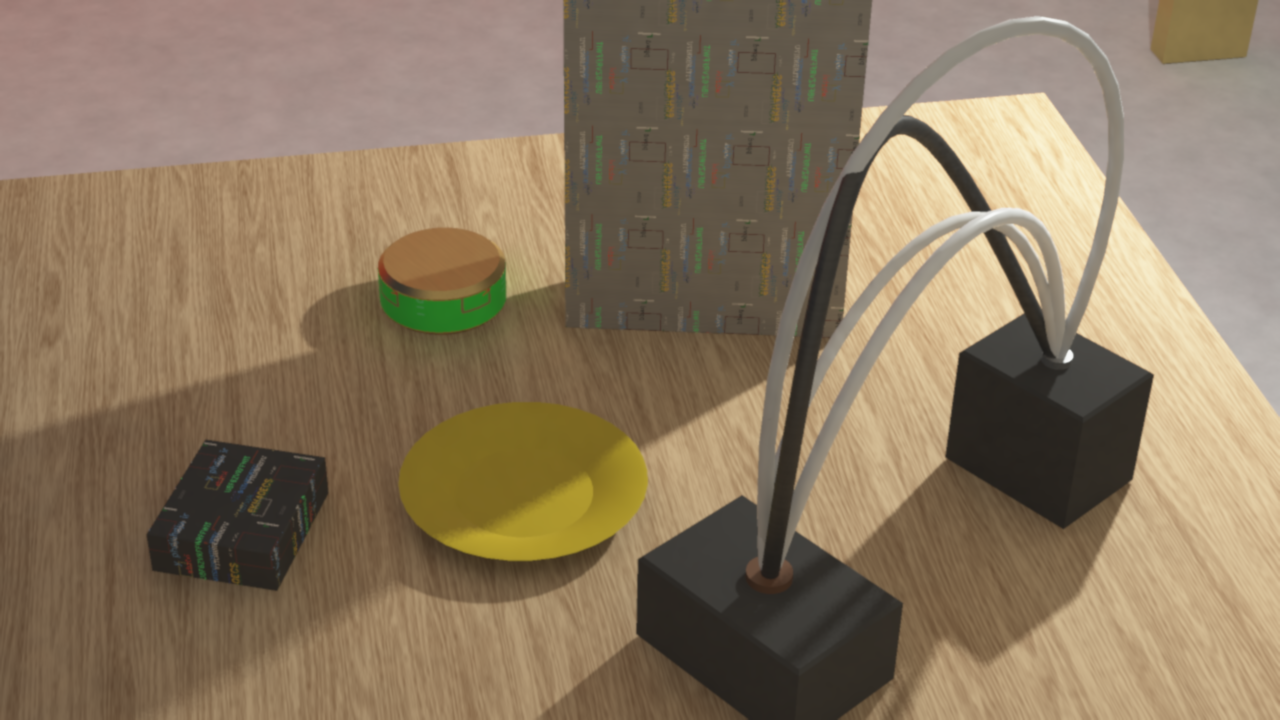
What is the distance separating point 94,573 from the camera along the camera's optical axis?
1.158m

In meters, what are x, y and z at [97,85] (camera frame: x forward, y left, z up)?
(3.174, 0.842, 0.426)

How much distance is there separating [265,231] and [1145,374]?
0.625 meters

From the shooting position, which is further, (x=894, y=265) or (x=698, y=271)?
(x=698, y=271)

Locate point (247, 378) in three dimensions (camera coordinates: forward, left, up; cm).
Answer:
(130.8, 25.1, -1.2)

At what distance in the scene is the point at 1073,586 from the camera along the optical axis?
1162 millimetres

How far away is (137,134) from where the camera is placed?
3055 mm

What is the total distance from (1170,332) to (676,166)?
0.357 meters

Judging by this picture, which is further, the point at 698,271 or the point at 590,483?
the point at 698,271

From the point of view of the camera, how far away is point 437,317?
4.386ft

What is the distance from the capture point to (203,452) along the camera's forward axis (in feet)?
3.941

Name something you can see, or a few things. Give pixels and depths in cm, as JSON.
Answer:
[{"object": "can", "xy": [442, 281], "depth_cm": 133.8}, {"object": "plate", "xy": [523, 481], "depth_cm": 122.3}]

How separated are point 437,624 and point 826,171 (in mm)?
380

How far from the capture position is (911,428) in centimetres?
127.7

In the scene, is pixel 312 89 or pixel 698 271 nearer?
pixel 698 271

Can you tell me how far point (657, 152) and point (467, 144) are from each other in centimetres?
31.1

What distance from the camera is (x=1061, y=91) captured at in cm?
320.9

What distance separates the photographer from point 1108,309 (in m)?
1.387
